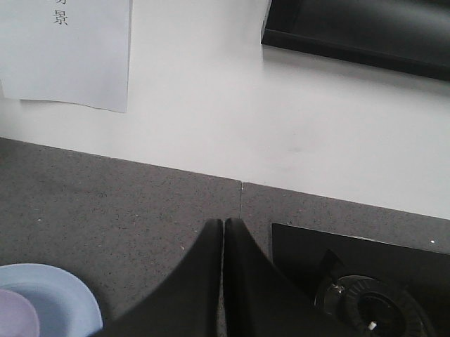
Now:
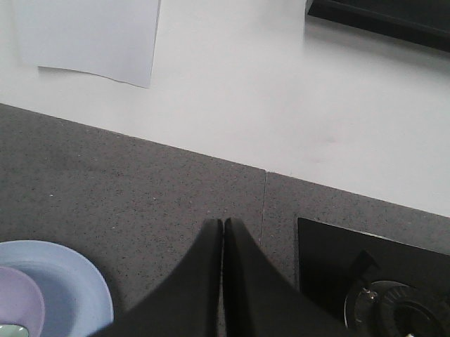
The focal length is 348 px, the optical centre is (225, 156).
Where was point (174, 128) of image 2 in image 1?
[153, 147]
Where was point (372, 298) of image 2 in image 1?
[339, 292]
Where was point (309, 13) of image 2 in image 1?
[262, 42]
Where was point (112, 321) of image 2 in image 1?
[102, 329]
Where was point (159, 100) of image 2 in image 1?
[137, 123]
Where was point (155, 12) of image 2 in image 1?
[126, 46]
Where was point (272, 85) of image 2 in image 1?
[239, 104]
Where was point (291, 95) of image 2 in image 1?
[257, 112]
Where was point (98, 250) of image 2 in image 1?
[86, 268]
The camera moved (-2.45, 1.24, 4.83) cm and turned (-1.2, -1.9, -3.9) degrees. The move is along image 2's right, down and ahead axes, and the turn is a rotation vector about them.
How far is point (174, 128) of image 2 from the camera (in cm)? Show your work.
Same point in image 1: (153, 147)
Lens distortion: small
With the camera's turn undone = (153, 147) rotated by (1.2, 1.9, 3.9) degrees = (166, 135)
Shift in x = 166 - 174 = -8 px, too small to triangulate
Estimated depth ~ 64.2 cm
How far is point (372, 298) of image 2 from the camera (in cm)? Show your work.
Same point in image 1: (339, 292)
Lens distortion: small
With the camera's turn undone = (339, 292) rotated by (1.2, 1.9, 3.9) degrees = (342, 293)
Shift in x = 342 - 372 = -30 px
Pixels from centre = 342 - 225 = 117 px
Depth = (focal length * move right - pixels from centre * move ahead) / shift = (348 * (-2.45) - 117 * 4.83) / (-30) = (-852.6 - 565.11) / (-30) = -1417.71 / (-30) = 47.3 cm
